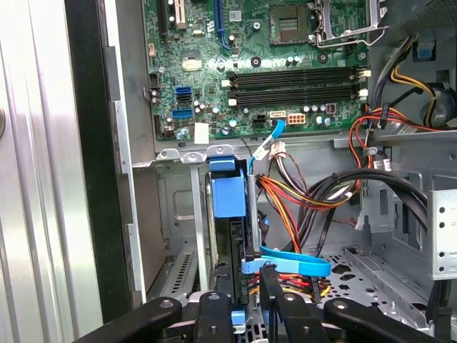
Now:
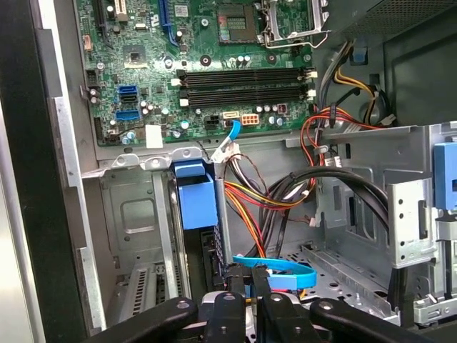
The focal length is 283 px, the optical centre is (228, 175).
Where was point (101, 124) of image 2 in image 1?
[159, 121]
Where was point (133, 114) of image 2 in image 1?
[187, 112]
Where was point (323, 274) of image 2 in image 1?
[362, 278]
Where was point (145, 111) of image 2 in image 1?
[197, 110]
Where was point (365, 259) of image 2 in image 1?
[411, 269]
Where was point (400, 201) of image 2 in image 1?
[442, 210]
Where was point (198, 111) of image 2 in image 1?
[245, 110]
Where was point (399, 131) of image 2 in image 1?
[451, 134]
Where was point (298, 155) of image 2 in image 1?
[347, 156]
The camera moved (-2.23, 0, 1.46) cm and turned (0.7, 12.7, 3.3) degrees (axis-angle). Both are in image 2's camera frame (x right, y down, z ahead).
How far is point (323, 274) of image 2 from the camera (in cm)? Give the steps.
Same point in image 1: (362, 278)
Lens distortion: small
Without the rotation = (362, 278) rotated by (-0.7, -12.7, -3.3) degrees = (297, 268)
Shift in x = 297 - 323 = -26 px
Pixels from centre = 297 - 228 = 69 px
Depth = (focal length * move right - pixels from centre * move ahead) / shift = (283 * (-2.23) - 69 * 1.46) / (-26) = (-631.09 - 100.74) / (-26) = -731.83 / (-26) = 28.1 cm
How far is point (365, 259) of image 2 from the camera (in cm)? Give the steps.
Same point in image 1: (411, 269)
Lens distortion: small
Without the rotation = (411, 269) rotated by (-0.7, -12.7, -3.3) degrees = (337, 255)
Shift in x = 337 - 365 = -28 px
Pixels from centre = 337 - 228 = 109 px
Depth = (focal length * move right - pixels from centre * move ahead) / shift = (283 * (-2.23) - 109 * 1.46) / (-28) = (-631.09 - 159.14) / (-28) = -790.23 / (-28) = 28.2 cm
